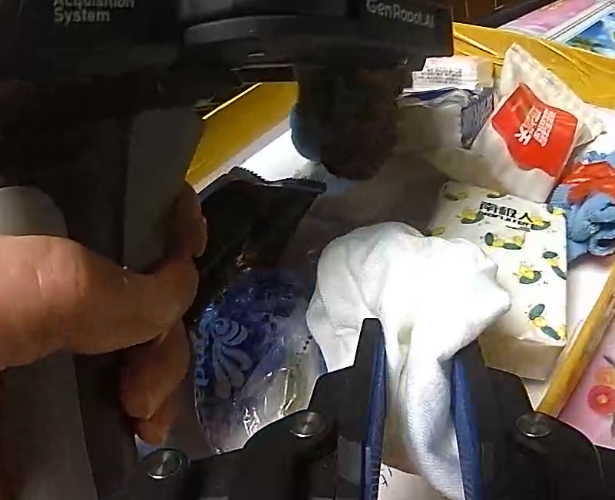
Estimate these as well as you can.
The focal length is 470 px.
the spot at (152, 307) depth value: 10cm
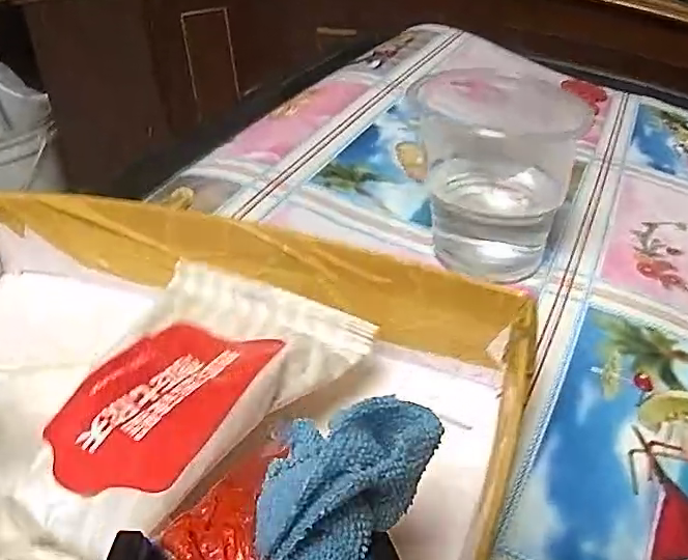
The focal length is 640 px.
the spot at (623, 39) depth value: 103cm
